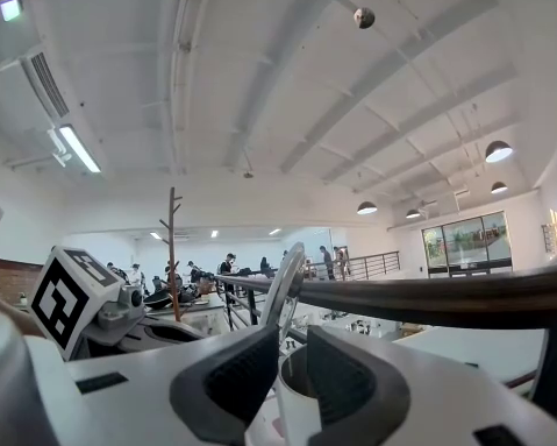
Question: Is it the case that the surface at (397, 115) lies farther from the camera than the surface at (192, 181)?
A) Yes
B) No
Answer: B

Question: How far would I have to move to get from the surface at (192, 181) to the surface at (268, 162) in a straight line?
A) 1.3 meters
B) 0.8 meters
C) 1.9 meters
D) 0.5 meters
Answer: C

Question: Depth estimate for the surface at (180, 174), please.
A) 7.7 meters
B) 2.0 meters
C) 4.0 meters
Answer: C

Question: Compare the surface at (252, 150) with the surface at (409, 260): which one is closer to the camera?
A) the surface at (409, 260)
B) the surface at (252, 150)
Answer: B

Question: how far away is the surface at (194, 195) from the camera in this shot
A) 7.9 meters
B) 4.0 meters
Answer: B

Question: Please determine how far apart the surface at (397, 115) and the surface at (409, 260) are.
A) 8.1 meters
B) 4.5 meters
Answer: B

